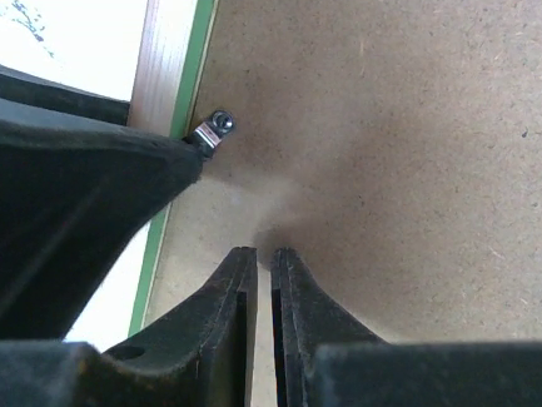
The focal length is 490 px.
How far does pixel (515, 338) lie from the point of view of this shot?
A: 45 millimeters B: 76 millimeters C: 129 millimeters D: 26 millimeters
C
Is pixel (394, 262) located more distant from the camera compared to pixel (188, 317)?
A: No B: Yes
B
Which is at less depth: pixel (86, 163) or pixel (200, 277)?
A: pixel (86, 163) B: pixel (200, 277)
A
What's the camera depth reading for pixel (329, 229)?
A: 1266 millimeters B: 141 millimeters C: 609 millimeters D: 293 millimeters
B
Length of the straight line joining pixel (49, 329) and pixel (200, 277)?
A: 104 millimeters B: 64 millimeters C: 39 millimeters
B
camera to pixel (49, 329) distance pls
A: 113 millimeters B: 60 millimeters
A
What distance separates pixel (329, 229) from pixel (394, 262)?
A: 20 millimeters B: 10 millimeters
A
